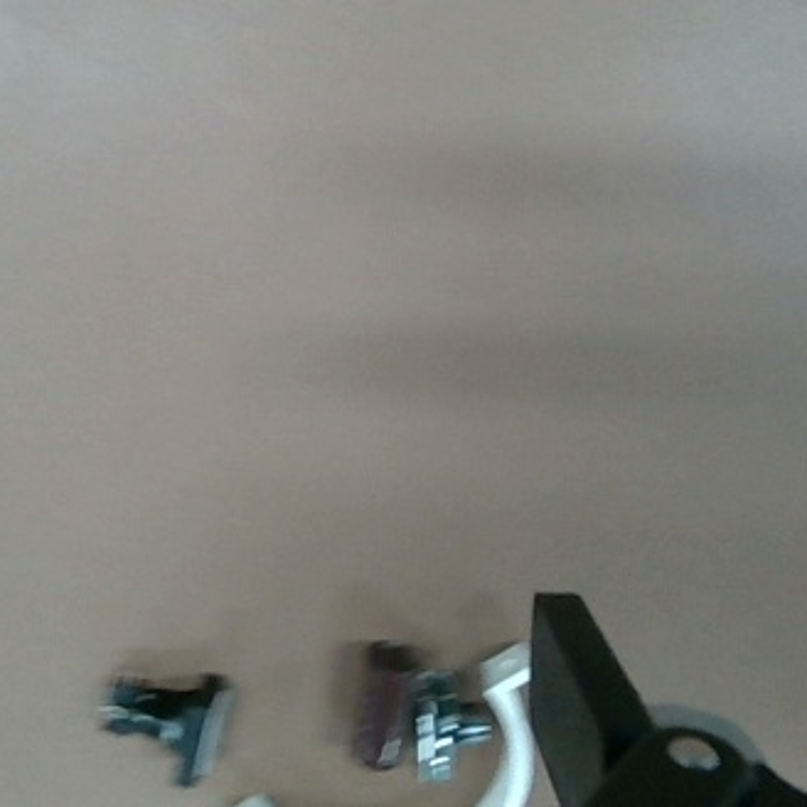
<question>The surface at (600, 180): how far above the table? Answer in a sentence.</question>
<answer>Its height is 0.0 centimetres.</answer>
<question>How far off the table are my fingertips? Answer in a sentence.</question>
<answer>The tips are 33.1 centimetres up.</answer>
